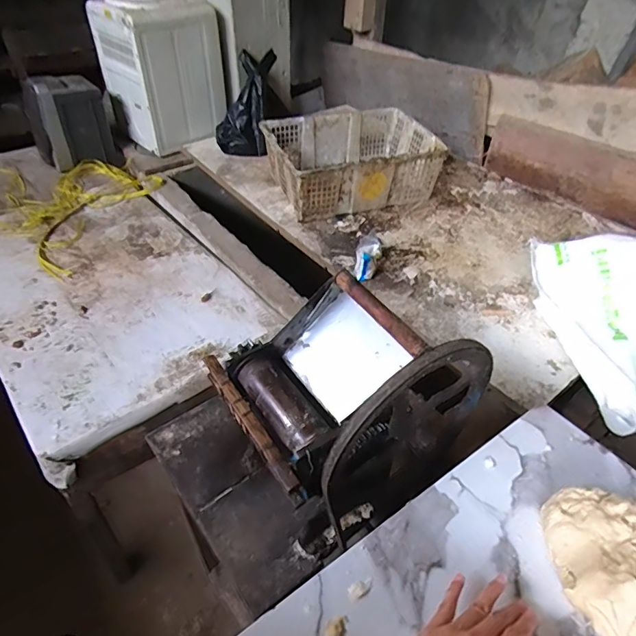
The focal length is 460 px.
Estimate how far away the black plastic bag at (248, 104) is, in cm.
153.1
